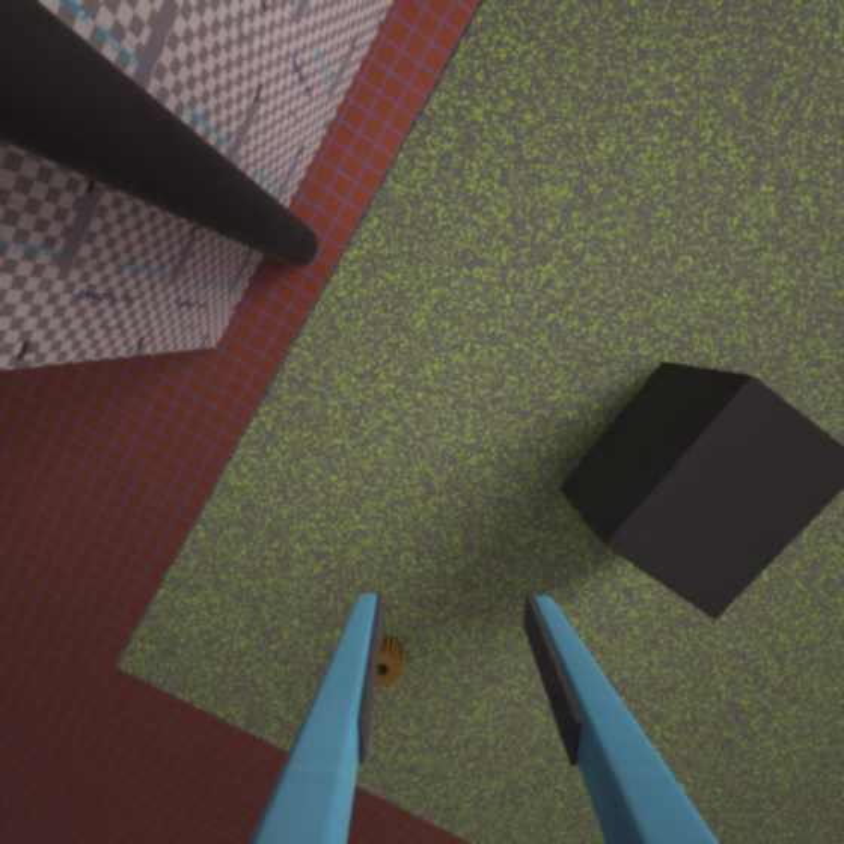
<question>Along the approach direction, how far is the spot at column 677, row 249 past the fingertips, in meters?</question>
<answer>0.117</answer>
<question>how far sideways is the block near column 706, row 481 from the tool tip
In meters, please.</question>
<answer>0.103 right</answer>
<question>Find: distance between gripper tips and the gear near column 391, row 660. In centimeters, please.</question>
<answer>15.3</answer>
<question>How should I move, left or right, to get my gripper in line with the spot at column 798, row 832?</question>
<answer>right</answer>
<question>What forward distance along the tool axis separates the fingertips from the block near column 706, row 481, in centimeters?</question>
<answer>5.4</answer>
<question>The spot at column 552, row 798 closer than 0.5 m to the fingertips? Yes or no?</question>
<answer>yes</answer>
